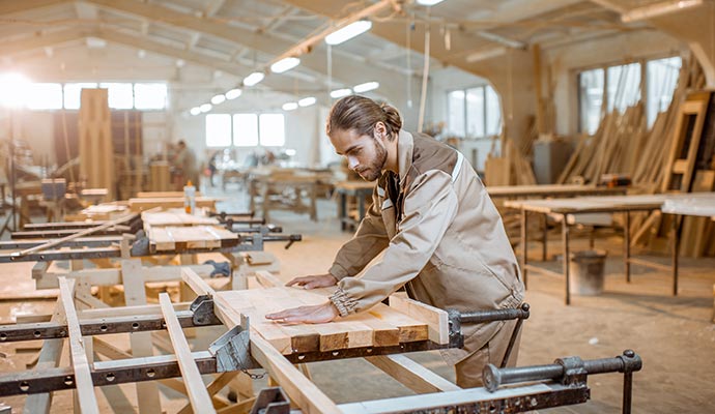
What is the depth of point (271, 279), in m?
2.797
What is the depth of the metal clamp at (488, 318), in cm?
202.7
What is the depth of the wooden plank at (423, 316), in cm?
194.3
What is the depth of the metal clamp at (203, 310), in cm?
229.7
